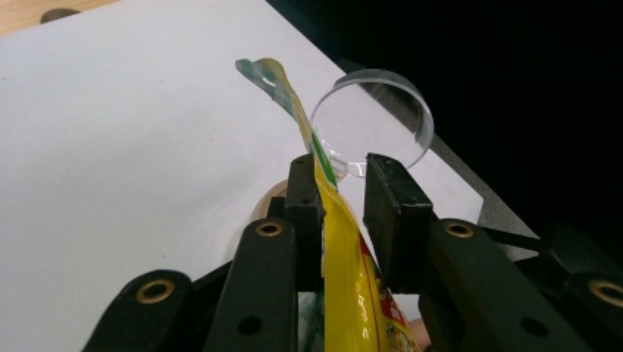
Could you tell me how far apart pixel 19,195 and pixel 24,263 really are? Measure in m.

0.051 meters.

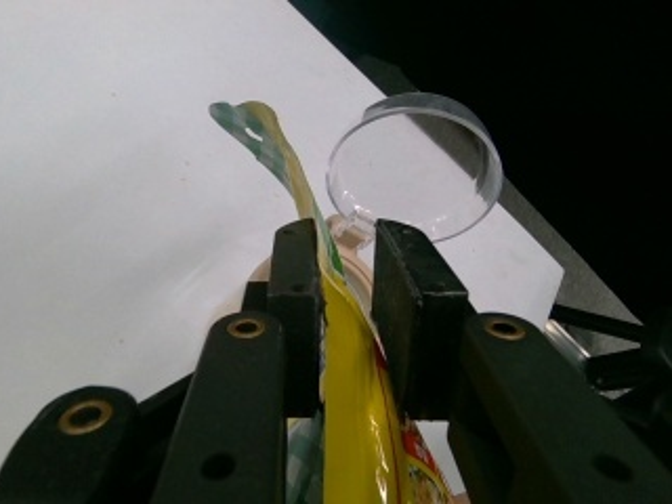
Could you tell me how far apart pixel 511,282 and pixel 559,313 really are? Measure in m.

1.017 meters.

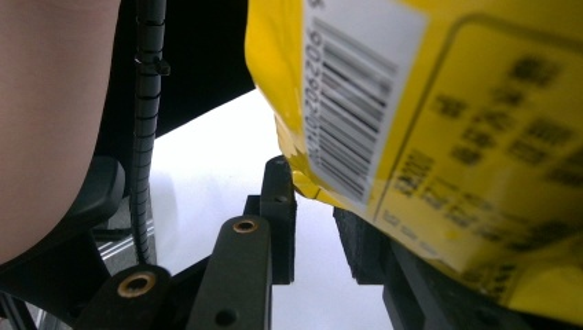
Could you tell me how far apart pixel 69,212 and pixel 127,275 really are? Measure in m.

0.232 meters.

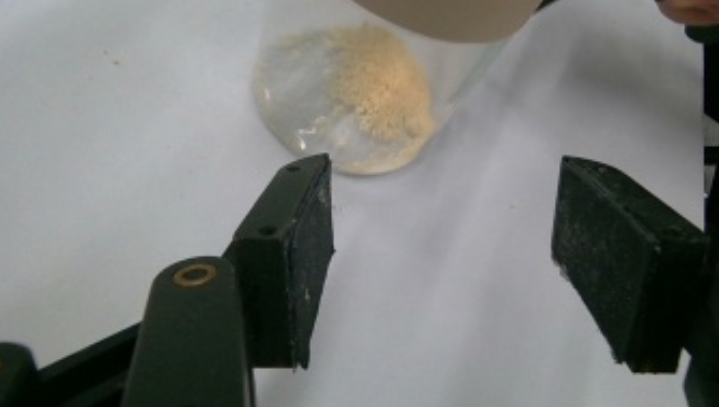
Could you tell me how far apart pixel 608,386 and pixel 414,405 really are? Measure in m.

0.083 meters.

